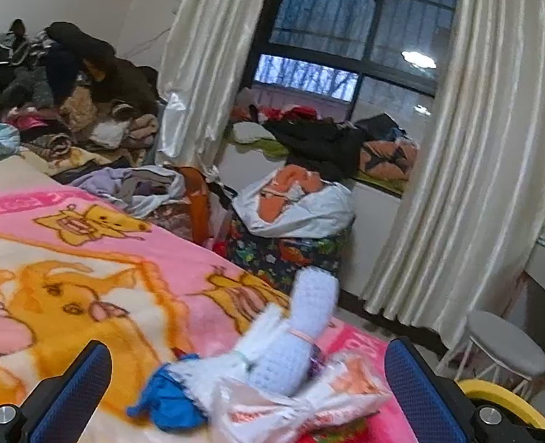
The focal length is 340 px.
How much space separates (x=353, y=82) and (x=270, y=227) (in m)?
1.60

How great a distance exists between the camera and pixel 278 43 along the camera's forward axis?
2.51 m

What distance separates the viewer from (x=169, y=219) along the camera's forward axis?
1445mm

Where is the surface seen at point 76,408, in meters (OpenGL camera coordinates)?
(-0.054, -0.051, -0.070)

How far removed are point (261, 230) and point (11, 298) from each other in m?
1.01

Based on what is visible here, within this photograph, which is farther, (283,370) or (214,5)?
(214,5)

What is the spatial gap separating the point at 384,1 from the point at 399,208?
1.81 m

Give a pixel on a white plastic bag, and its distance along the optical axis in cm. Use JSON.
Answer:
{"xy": [288, 412], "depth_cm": 22.1}

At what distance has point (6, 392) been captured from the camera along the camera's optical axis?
18.6 cm

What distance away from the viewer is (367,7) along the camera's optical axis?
2.16 meters

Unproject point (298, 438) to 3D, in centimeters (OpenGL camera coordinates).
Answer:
(2.5, -17.4, -23.0)

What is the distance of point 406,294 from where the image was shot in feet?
4.77

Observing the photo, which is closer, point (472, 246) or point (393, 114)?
point (472, 246)

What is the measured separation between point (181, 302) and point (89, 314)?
0.12 meters

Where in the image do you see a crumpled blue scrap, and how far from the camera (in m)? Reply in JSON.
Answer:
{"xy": [171, 401], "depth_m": 0.234}

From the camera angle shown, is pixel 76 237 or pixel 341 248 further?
pixel 341 248

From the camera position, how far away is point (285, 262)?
131.8 centimetres

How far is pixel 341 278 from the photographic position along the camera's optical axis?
170.7 cm

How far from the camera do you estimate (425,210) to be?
1.37 meters
